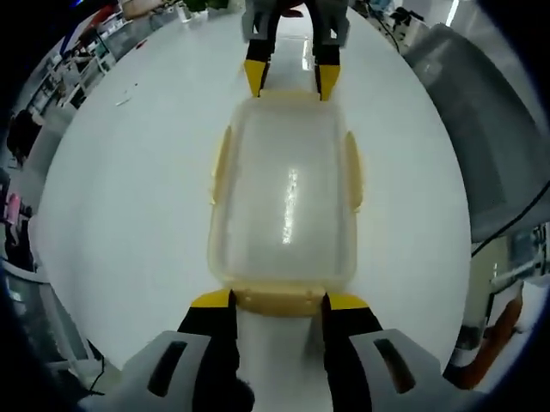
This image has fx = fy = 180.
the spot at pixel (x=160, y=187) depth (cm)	15.8
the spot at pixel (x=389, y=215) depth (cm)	14.1
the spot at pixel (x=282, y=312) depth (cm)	11.2
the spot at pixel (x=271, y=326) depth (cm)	12.0
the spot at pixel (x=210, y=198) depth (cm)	15.1
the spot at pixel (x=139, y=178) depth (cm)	16.3
